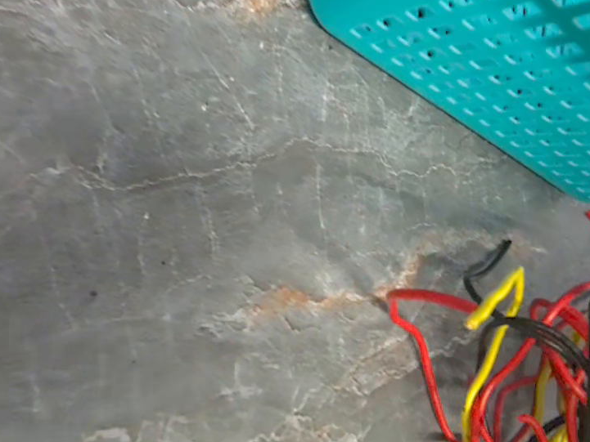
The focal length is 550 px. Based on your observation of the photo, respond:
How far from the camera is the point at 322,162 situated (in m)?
0.205

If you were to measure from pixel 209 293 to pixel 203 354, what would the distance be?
0.057ft

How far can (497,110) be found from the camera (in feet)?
0.733

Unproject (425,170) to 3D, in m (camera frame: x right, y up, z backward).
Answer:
(0.054, 0.020, -0.239)

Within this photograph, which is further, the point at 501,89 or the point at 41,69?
the point at 501,89

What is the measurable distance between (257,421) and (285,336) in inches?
1.05

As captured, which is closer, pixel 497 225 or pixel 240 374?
pixel 240 374

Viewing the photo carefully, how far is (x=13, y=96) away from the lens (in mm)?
140

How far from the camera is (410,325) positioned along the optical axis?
221mm

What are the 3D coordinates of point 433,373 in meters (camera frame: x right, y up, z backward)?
(0.053, -0.056, -0.226)

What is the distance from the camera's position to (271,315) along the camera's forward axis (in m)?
0.183

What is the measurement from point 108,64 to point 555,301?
0.770ft

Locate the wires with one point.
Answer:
[551,362]

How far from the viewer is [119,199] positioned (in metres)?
0.156

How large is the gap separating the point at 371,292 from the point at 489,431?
3.10 inches

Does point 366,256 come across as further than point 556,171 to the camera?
No

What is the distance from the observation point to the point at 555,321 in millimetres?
256

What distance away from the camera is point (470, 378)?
9.44 inches
